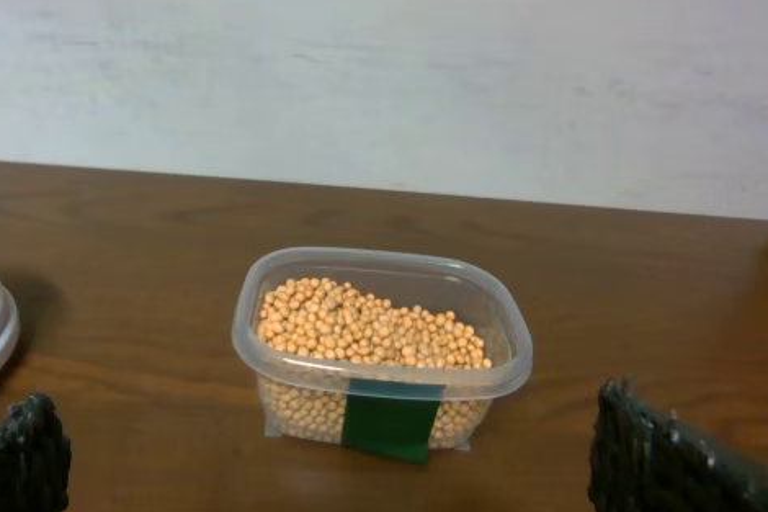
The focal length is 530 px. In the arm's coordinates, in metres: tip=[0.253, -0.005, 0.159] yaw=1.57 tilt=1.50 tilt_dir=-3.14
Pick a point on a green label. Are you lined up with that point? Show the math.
Green label: at (392, 422)
Spot straight below the gripper: below the image
Offset right in the image: about 0.044 m
Offset up in the image: about 0.134 m
Image right, in the arm's axes = (cos(yaw), sin(yaw)) = (cos(1.57), sin(1.57)) = (0.001, 1.000)
Image up, in the arm's axes = (-sin(yaw), cos(yaw)) = (-1.000, 0.001)
Move = offset right * image right + offset up * image up = 0.044 * (0.001, 1.000) + 0.134 * (-1.000, 0.001) = (-0.134, 0.044) m
Target = tip + move = (0.253, -0.005) + (-0.134, 0.044) = (0.119, 0.039) m
Length of the move = sqrt((-0.134)^2 + 0.044^2) = 0.141 m
Lined up (within 0.02 m)? 0.141 >= 0.02, so no
